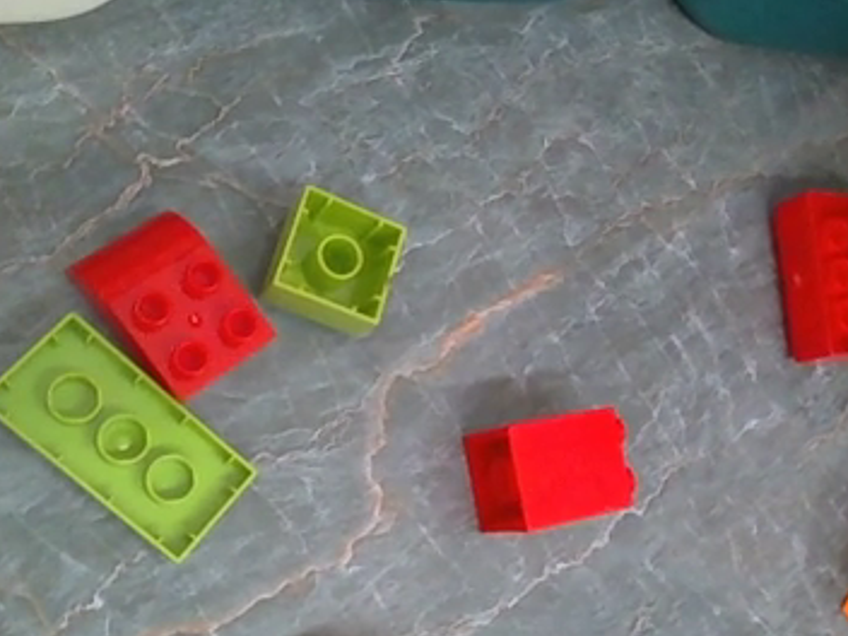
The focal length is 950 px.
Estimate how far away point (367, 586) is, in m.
0.280
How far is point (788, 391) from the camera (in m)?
0.369
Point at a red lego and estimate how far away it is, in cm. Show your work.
Location: (540, 473)
Edges: (472, 488), (626, 457)
Size in the image = √((626 − 472)² + (488 − 457)²) = 157 px
True size ≈ 4.9 cm
Depth = focal length × true size / size in the image = 950 × 4.9 / 157 = 29.6 cm
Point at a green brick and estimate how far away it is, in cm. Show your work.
Location: (75, 396)
Edges: (25, 356), (215, 519)
Size in the image = √((215 − 25)² + (519 − 356)²) = 250 px
True size ≈ 6.3 cm
Depth = focal length × true size / size in the image = 950 × 6.3 / 250 = 23.9 cm
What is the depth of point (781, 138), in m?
0.390
